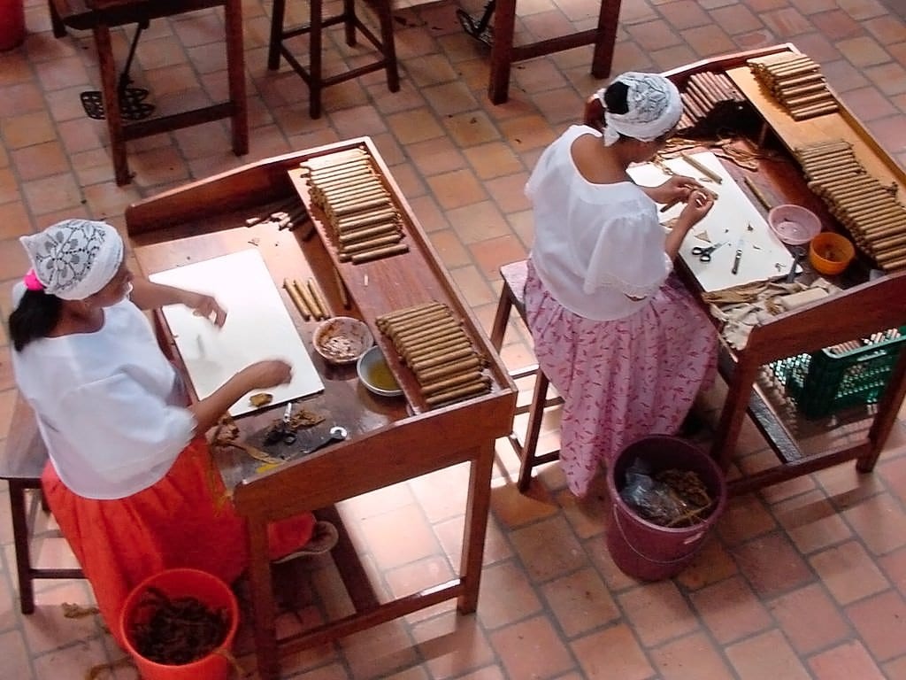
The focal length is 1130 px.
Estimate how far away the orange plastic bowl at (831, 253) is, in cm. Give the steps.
Opposite edges: (808, 253), (855, 253)
Actual size ≈ 15.1 cm
Size in the image = 855 - 808 = 47 px
Distance from the camera = focal length · actual size / size in the image = 1130 · 15.1 / 47 = 363.0 cm
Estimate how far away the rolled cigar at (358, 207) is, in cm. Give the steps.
Opposite edges: (326, 214), (389, 201)
Actual size ≈ 19.6 cm
Size in the image = √((389 - 326)² + (214 - 201)²) = 64 px
Distance from the camera = focal length · actual size / size in the image = 1130 · 19.6 / 64 = 346.1 cm
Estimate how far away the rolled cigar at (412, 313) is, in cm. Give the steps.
Opposite edges: (375, 320), (447, 305)
Actual size ≈ 20.6 cm
Size in the image = √((447 - 375)² + (320 - 305)²) = 74 px
Distance from the camera = focal length · actual size / size in the image = 1130 · 20.6 / 74 = 314.6 cm
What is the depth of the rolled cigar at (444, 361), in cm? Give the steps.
Opposite edges: (411, 369), (475, 350)
Actual size ≈ 18.0 cm
Size in the image = √((475 - 411)² + (369 - 350)²) = 67 px
Distance from the camera = focal length · actual size / size in the image = 1130 · 18.0 / 67 = 303.6 cm
